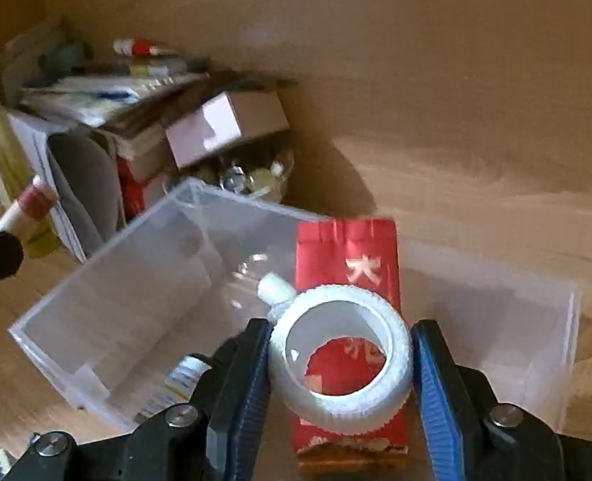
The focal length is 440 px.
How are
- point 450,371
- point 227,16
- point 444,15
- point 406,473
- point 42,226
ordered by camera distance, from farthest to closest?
point 42,226, point 227,16, point 444,15, point 406,473, point 450,371

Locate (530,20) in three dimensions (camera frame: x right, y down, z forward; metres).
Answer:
(0.148, -0.141, 0.226)

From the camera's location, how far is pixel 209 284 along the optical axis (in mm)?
329

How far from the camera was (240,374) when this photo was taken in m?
0.093

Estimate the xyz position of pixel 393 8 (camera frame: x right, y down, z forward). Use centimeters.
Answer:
(6.5, -16.2, 27.0)

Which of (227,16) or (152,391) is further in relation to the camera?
(227,16)

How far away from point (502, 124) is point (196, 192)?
8.77 inches

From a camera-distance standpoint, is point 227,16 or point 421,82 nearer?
point 421,82

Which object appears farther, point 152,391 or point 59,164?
point 59,164

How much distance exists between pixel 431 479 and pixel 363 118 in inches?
10.31

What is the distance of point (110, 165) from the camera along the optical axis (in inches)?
13.44

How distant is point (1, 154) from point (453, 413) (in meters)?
0.403

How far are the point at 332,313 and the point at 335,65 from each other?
0.830ft

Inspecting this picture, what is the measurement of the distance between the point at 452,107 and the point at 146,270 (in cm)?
24.2

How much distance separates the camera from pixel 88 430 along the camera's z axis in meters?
0.240

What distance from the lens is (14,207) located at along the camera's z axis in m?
0.158

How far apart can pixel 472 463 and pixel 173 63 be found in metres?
0.372

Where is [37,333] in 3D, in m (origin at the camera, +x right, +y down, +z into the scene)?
(-0.148, 0.053, 0.214)

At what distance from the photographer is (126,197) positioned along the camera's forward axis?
37.0 centimetres

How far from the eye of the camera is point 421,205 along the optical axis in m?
0.354

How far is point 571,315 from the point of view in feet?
0.577

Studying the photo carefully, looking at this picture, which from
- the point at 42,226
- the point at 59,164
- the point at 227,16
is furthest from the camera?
the point at 42,226

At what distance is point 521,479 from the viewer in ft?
0.184
